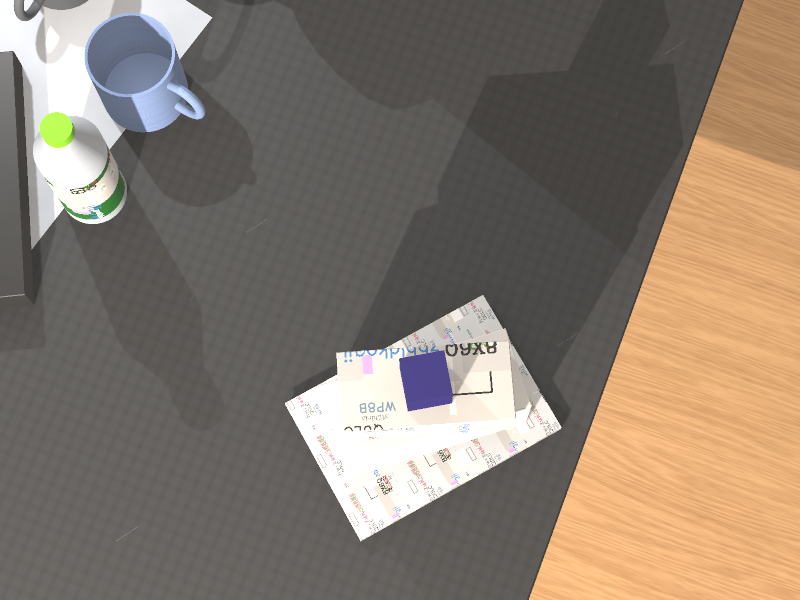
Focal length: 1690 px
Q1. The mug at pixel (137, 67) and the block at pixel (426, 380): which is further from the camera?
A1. the mug

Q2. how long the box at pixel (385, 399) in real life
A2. 0.5 ft

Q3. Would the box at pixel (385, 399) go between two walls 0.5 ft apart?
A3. yep

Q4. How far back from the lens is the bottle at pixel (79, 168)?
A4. 5.2 ft

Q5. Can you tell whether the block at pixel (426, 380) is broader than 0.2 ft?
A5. nope

